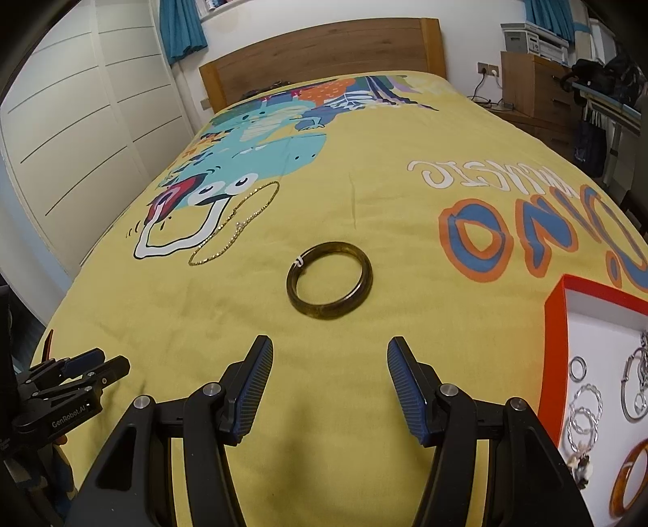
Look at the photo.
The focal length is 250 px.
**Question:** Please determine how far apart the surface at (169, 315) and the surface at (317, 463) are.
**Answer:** 21 cm.

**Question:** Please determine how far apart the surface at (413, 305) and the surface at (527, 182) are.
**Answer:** 29 cm.

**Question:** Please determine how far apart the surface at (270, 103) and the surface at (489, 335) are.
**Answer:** 130 cm.

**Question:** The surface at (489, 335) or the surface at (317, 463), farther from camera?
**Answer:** The surface at (489, 335).

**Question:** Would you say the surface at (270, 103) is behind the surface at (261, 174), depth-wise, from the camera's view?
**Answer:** Yes.

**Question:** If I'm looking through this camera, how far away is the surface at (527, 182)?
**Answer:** 26 cm.

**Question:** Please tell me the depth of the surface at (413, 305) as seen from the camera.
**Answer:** 18 cm.

